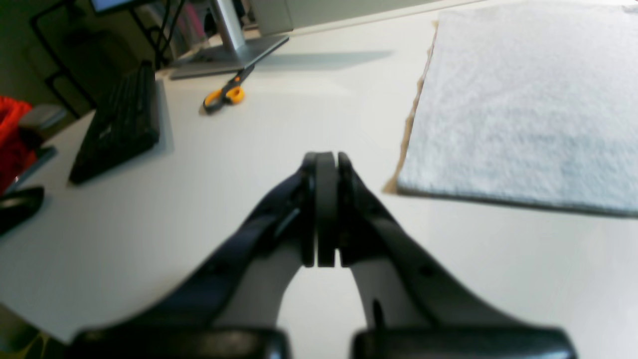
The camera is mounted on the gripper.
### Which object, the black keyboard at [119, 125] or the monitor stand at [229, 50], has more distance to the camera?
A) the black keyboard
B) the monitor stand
B

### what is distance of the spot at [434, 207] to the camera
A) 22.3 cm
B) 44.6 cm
A

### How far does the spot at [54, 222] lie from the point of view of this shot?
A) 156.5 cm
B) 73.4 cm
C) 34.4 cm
C

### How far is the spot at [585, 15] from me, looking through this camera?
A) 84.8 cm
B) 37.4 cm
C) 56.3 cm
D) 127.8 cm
B

